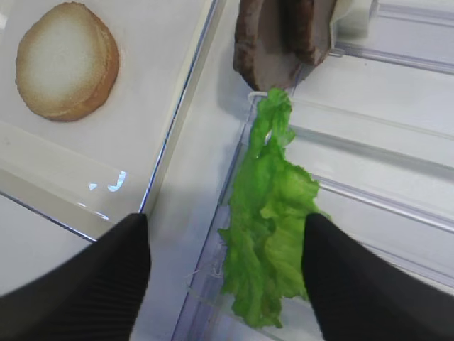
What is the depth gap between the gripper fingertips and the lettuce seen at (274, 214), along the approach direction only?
2.5 centimeters
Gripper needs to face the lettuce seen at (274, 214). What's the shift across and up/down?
1.9 centimeters right, then 0.2 centimeters up
